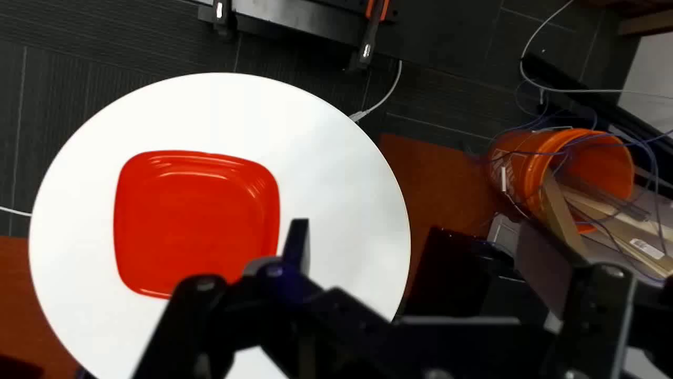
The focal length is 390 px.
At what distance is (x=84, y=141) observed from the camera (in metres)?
0.552

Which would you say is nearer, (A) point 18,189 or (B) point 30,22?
(B) point 30,22

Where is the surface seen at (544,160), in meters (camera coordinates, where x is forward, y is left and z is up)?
(1.194, -0.633, 0.092)

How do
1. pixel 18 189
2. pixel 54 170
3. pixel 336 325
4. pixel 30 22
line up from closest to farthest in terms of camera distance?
pixel 336 325 → pixel 54 170 → pixel 30 22 → pixel 18 189

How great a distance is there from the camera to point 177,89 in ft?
1.830

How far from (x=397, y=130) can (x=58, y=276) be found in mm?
1110

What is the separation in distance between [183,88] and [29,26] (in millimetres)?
871

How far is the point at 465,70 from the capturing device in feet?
2.377

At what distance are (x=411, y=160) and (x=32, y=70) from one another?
3.966ft

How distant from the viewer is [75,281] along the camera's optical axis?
23.57 inches

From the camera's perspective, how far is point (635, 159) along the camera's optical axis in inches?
45.68

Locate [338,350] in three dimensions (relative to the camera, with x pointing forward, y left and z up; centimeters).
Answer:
(8.4, 0.0, -3.5)

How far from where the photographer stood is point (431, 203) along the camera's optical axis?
4.793ft

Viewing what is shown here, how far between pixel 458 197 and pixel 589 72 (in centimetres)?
69.6

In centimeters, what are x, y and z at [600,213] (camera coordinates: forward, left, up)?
(114.2, -77.1, -6.9)

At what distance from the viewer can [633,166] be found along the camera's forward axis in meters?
1.095

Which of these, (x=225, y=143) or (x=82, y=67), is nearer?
(x=225, y=143)

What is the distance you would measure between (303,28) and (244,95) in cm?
19.1

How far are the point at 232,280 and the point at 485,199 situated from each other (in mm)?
1118

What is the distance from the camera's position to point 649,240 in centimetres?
103.7

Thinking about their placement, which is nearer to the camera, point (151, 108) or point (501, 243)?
point (151, 108)

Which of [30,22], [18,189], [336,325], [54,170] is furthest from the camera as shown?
[18,189]

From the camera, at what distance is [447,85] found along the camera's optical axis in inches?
55.56
